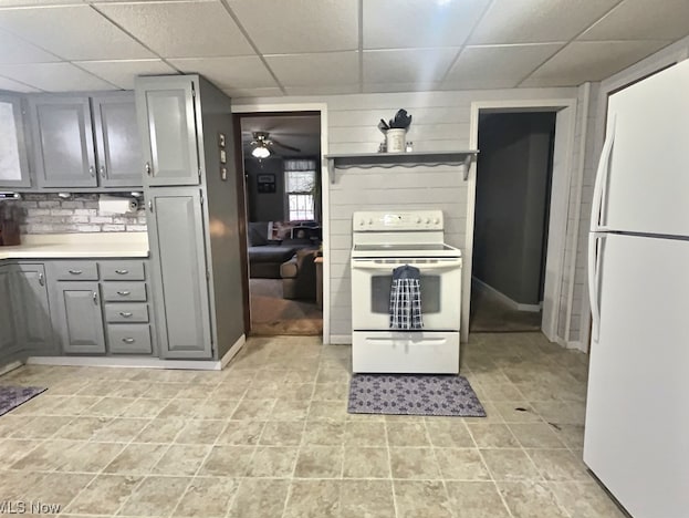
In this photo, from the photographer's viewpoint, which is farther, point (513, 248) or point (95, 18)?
point (513, 248)

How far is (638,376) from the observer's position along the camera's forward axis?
4.21 ft

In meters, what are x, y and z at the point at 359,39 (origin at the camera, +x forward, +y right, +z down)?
(1.93, 0.09, -1.27)

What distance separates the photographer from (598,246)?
57.2 inches

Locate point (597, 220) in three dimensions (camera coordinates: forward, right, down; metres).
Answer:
(1.44, 1.09, -0.16)

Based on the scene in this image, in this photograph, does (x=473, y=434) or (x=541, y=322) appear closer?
(x=473, y=434)

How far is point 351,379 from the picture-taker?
99.4 inches

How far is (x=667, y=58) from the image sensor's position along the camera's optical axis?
83.0 inches

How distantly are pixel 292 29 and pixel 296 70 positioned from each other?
1.87ft

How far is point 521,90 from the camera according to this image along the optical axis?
2.81 metres

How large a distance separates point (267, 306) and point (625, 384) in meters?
3.66

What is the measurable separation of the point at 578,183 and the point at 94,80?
13.0 ft

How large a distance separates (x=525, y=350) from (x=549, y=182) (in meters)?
2.01

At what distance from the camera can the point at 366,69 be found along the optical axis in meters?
2.38

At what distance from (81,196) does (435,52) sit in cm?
325

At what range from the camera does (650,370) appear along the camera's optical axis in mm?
1228

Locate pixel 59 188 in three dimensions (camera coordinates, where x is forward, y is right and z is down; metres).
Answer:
(2.82, -2.40, -0.59)

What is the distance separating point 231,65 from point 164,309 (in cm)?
188

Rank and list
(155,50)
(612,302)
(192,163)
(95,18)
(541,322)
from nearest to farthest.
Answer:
(612,302)
(95,18)
(155,50)
(192,163)
(541,322)

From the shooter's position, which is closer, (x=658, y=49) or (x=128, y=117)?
(x=658, y=49)

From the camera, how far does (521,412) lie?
6.85 ft

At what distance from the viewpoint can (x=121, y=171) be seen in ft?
9.01

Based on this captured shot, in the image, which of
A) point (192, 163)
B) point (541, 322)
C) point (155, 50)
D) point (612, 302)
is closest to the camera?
point (612, 302)
